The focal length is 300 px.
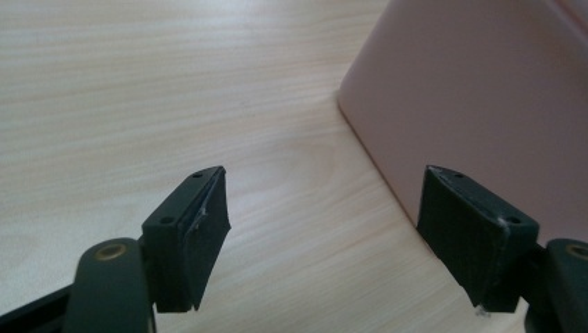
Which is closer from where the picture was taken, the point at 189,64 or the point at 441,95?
the point at 441,95

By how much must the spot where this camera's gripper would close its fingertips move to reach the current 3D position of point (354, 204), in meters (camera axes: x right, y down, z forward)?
(0.029, 0.017, 0.080)

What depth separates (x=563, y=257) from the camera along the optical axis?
0.198 feet

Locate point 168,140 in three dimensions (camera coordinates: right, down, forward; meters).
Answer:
(-0.073, -0.015, 0.175)

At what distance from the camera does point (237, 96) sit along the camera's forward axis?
0.201 metres

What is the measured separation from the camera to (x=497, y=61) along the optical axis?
12.0 centimetres

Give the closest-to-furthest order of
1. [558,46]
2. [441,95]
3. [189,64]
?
[558,46], [441,95], [189,64]

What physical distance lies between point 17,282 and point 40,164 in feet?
0.185

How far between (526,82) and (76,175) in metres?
0.208

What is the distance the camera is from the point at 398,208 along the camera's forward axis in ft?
0.661

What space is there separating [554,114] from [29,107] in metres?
0.244

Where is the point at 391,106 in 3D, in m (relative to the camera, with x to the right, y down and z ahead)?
(0.058, -0.036, 0.178)

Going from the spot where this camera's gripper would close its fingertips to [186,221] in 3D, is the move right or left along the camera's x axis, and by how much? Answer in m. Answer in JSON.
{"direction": "left", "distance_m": 0.035}

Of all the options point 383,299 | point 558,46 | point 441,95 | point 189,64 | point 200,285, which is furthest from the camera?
point 189,64

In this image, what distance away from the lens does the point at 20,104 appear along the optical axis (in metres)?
0.160

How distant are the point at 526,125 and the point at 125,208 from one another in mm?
187

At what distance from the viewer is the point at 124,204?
0.155 metres

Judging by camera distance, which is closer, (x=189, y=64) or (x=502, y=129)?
(x=502, y=129)

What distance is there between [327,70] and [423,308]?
0.577 feet

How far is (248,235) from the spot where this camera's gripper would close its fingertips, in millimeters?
71

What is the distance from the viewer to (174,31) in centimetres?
20.7

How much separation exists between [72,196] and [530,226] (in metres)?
0.184

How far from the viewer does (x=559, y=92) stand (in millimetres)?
105

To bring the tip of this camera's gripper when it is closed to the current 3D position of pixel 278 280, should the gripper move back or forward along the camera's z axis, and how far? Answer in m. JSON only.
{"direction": "forward", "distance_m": 0.049}

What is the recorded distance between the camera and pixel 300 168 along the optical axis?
0.193 meters

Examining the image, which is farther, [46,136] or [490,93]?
[46,136]

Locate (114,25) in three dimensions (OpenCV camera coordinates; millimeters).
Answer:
(-118, -92, 195)
